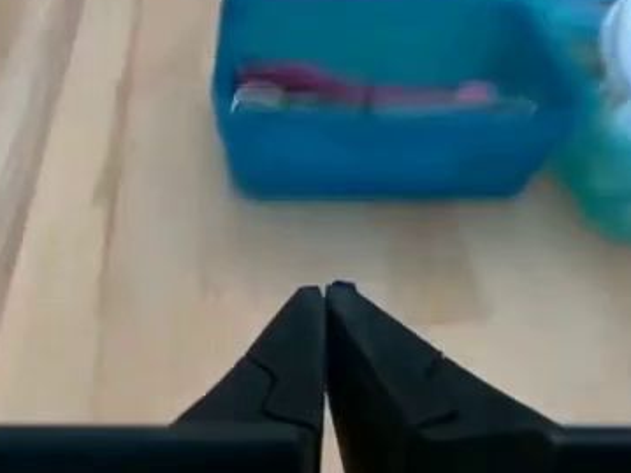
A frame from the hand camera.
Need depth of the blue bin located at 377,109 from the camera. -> Looking through the camera, the blue bin located at 377,109 is about 28.1 centimetres away.
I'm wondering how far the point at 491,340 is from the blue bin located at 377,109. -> Measured point to point, the blue bin located at 377,109 and the point at 491,340 are 12.2 centimetres apart.
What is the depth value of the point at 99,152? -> Measured from the camera, the point at 99,152 is 33.5 centimetres away.
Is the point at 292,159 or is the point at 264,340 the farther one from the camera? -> Comparing the point at 264,340 and the point at 292,159, the more distant object is the point at 292,159.
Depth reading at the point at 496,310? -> Seen from the camera, the point at 496,310 lies at a depth of 28.6 centimetres.
